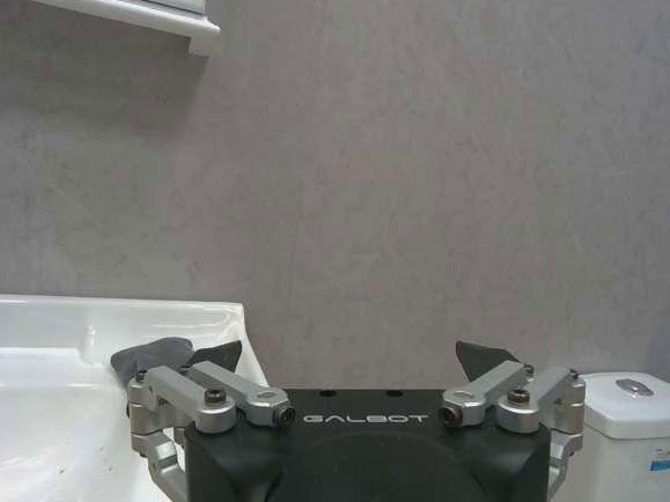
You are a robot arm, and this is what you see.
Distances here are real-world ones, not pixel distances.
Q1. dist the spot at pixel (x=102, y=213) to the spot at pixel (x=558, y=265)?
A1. approximately 865 mm

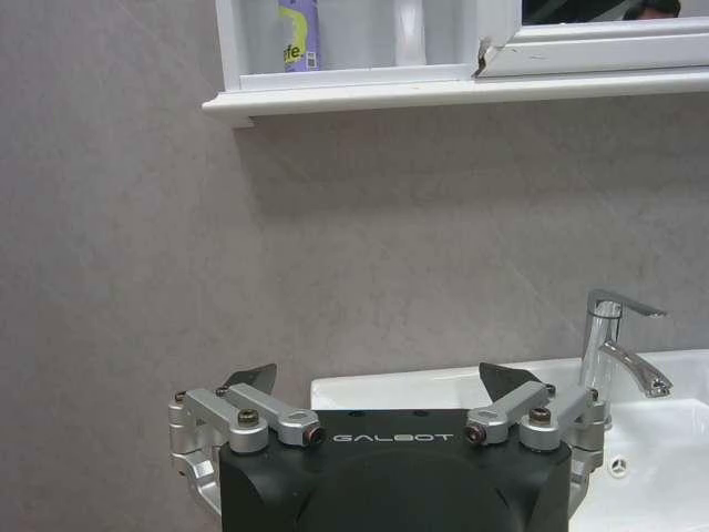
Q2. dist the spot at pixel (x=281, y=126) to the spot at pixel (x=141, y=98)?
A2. approximately 187 mm

